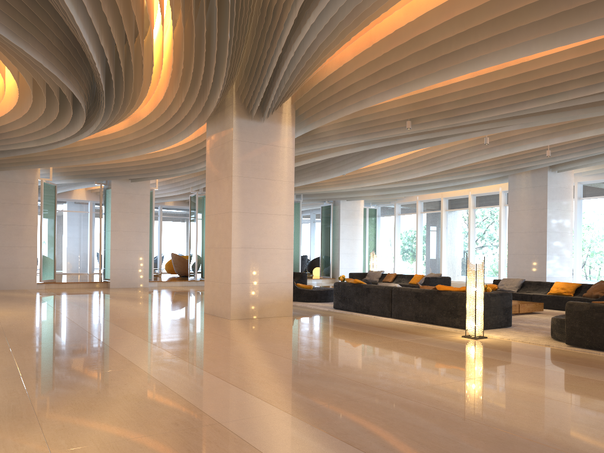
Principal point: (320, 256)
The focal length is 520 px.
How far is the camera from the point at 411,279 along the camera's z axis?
15.9m

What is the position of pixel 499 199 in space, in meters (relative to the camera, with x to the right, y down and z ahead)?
(6.31, -2.02, 18.36)

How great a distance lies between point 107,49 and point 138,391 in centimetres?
457

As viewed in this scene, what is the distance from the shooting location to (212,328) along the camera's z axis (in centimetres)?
801

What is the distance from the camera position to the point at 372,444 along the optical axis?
312 centimetres

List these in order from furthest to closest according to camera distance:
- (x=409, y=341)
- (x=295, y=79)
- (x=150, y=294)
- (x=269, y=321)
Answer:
(x=150, y=294) > (x=269, y=321) > (x=295, y=79) > (x=409, y=341)

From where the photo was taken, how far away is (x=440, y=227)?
20.7 meters

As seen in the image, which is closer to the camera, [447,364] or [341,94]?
[447,364]

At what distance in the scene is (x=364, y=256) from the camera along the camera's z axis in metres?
23.5

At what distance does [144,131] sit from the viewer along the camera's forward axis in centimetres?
1156

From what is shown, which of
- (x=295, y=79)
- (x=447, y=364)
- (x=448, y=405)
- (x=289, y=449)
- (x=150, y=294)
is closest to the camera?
(x=289, y=449)

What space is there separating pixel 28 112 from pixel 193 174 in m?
7.18

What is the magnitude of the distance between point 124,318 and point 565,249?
1175 cm

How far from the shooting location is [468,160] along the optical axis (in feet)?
43.3

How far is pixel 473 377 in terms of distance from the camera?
16.2 feet

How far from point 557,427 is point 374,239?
2046 cm

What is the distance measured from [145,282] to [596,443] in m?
16.4

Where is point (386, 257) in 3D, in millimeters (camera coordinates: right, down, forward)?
(3012, 35, 23684)

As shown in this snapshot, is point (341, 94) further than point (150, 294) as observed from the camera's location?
No

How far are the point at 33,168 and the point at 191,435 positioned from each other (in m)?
15.6

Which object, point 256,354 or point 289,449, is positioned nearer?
point 289,449

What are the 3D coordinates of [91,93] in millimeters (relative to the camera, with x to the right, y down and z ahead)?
(-4088, -2921, 9362)

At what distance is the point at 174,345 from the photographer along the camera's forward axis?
640 cm
